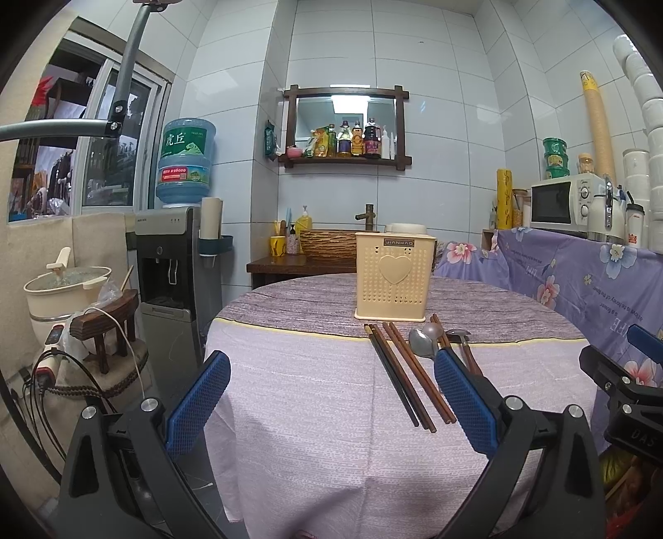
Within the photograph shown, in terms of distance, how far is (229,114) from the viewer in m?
0.996

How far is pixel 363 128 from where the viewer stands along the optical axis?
128.6cm

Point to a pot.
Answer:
[66,286]

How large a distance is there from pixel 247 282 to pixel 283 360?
0.913 metres

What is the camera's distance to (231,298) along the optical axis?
3.869 ft

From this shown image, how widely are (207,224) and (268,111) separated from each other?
730 mm

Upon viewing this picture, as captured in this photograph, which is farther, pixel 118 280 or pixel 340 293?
pixel 118 280

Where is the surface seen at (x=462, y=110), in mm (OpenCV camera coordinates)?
(851, -1099, 1232)

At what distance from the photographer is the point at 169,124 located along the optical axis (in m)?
0.793

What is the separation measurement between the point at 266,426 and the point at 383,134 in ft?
4.826

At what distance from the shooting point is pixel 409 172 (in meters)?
1.366

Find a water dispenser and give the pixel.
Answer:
[170, 265]

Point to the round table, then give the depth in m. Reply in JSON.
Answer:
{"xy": [311, 398], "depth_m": 0.237}

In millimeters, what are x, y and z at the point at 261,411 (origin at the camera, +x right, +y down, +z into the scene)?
(-67, 126, 211)

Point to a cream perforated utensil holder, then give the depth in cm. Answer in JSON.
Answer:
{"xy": [392, 277], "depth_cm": 43.3}

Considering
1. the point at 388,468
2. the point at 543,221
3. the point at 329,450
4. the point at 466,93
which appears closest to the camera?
the point at 388,468

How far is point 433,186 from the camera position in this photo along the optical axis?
1369 millimetres

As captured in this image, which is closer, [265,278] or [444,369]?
[444,369]

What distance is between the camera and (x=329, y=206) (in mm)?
1448

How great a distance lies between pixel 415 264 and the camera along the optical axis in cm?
42.2

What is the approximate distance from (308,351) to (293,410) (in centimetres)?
12.3
